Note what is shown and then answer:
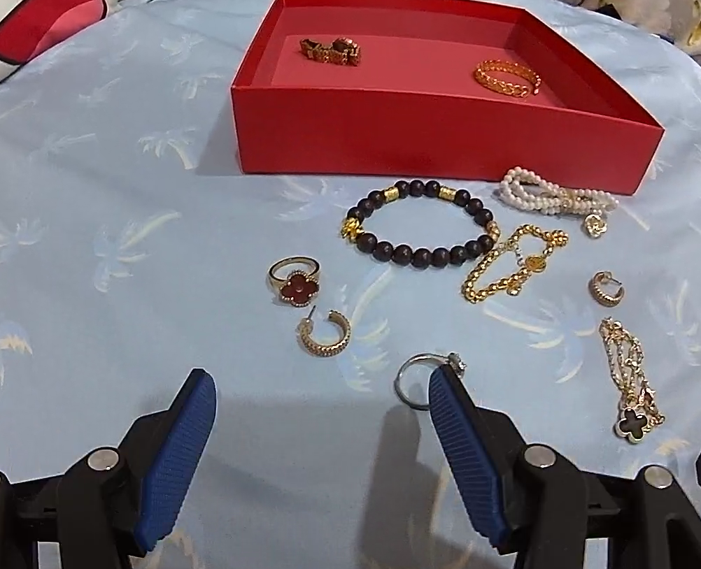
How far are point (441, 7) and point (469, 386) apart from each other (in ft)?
1.185

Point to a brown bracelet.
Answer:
(333, 54)

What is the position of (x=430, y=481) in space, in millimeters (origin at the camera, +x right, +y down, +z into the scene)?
(25, 61, 122)

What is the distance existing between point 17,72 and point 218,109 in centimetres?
32.2

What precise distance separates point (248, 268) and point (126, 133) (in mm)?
153

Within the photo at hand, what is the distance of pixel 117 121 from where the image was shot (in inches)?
9.90

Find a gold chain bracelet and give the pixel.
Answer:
(506, 77)

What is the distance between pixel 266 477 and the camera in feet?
0.392

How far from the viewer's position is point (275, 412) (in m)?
0.134

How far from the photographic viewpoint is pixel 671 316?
167 mm

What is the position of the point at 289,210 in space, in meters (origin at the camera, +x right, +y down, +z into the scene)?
(-0.028, -0.034, 0.197)

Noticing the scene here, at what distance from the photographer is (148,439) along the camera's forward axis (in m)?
0.081

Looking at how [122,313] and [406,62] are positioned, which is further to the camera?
[406,62]

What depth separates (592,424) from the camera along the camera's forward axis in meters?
0.134

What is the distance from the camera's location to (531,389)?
14.3cm

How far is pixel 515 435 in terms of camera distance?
0.283ft

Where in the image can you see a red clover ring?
(295, 282)

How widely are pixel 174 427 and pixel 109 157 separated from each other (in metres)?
0.203

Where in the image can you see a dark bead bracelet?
(420,231)

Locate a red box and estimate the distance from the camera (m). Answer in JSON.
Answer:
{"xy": [432, 135], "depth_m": 0.199}

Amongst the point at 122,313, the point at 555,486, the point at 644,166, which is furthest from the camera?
the point at 644,166

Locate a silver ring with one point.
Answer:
(417,382)

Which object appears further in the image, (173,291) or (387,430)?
(173,291)
